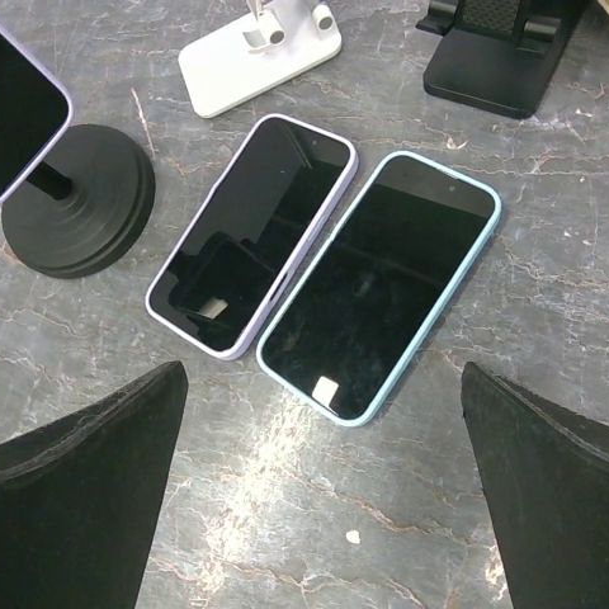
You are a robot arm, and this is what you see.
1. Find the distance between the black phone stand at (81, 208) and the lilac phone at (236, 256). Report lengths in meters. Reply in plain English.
The black phone stand at (81, 208) and the lilac phone at (236, 256) are 0.119 meters apart.
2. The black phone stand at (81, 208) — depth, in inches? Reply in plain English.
The black phone stand at (81, 208) appears at a camera distance of 12.9 inches.
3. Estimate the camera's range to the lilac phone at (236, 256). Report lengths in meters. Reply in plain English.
From the lens, the lilac phone at (236, 256) is about 0.295 meters away.
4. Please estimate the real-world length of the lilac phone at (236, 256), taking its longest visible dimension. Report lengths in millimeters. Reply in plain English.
The longest visible dimension of the lilac phone at (236, 256) is 149 millimeters.
